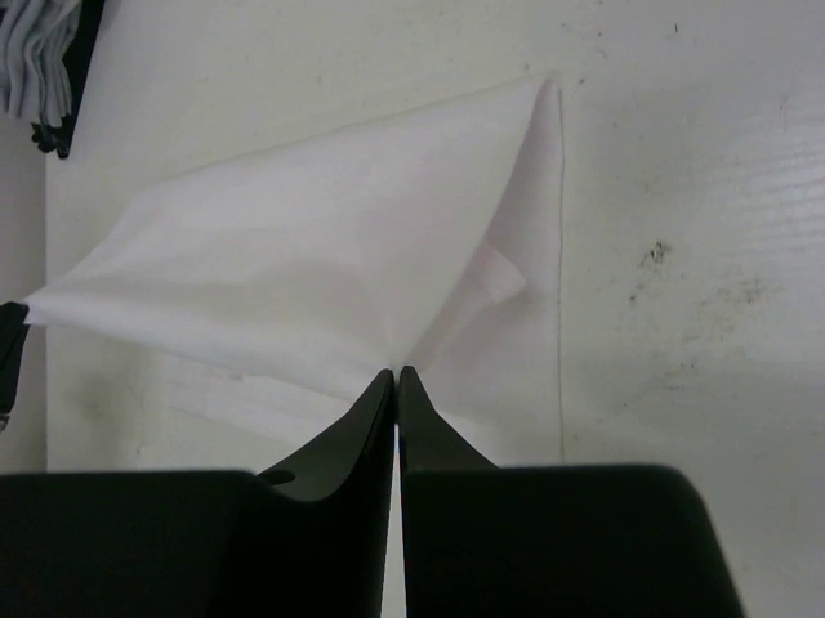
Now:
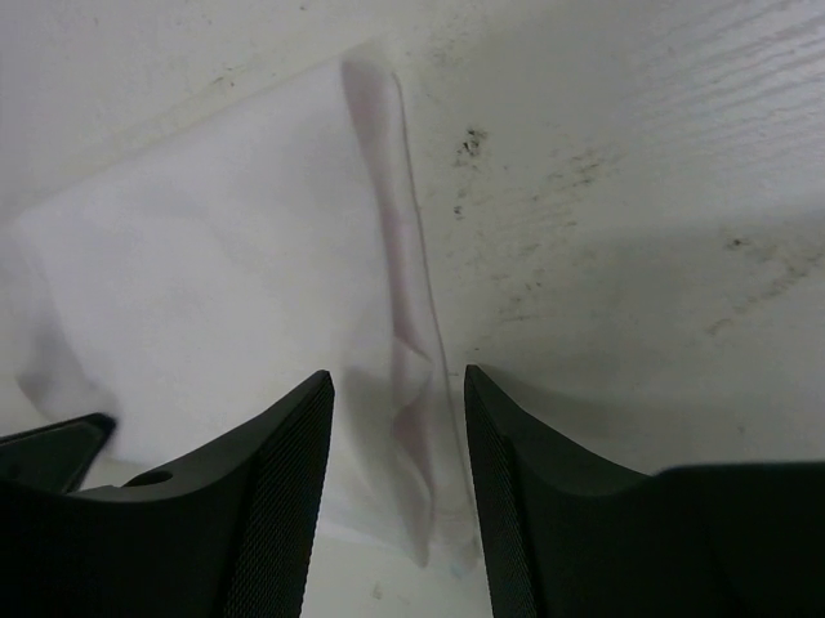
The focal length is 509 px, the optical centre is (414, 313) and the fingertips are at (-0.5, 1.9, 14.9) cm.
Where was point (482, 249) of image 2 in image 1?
[648, 330]
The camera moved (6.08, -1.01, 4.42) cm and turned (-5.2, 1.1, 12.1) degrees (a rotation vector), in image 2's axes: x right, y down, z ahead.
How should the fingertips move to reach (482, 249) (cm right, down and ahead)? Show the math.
Match in image 1: (648, 330)
Lens distortion: small
Corrected for the turn = (648, 330) rotated by (5.2, -1.1, -12.1) degrees = (631, 236)
Shift in x = 631 - 482 = 149 px
Pixels from centre = 631 - 414 = 217 px
Depth = (focal length · move right - pixels from centre · move ahead) / shift = (509 · 6.08 - 217 · 4.42) / 149 = (3094.72 - 959.14) / 149 = 2135.58 / 149 = 14.3 cm
Right of the camera = (x - centre x) · depth / focal length = (482 - 414) · 14.3 / 509 = 1.9 cm
Down from the camera = (y - centre y) · depth / focal length = (249 - 313) · 14.3 / 509 = -1.8 cm
From the fingertips = (right, down, depth) - fingertips = (1.9, -1.8, 14.3) - (-0.5, 1.9, 14.9) = (2.4, -3.7, -0.6) cm
Between the fingers? no
